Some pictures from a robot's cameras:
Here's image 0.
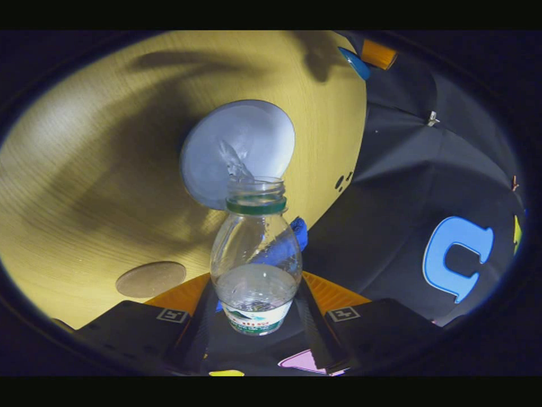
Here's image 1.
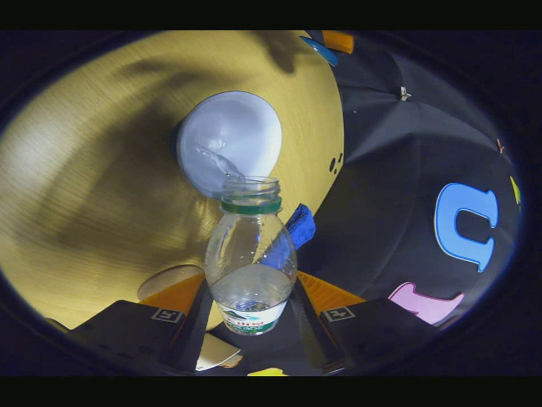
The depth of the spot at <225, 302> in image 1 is four inches.
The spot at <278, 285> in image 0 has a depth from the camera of four inches.
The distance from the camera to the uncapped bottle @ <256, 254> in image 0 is four inches.
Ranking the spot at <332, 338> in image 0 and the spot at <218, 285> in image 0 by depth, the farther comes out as the spot at <218, 285> in image 0.
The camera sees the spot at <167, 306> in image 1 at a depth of three inches.
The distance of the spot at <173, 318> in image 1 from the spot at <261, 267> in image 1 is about two inches.
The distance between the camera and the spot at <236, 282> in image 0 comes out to four inches.
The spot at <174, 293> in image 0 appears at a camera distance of four inches.
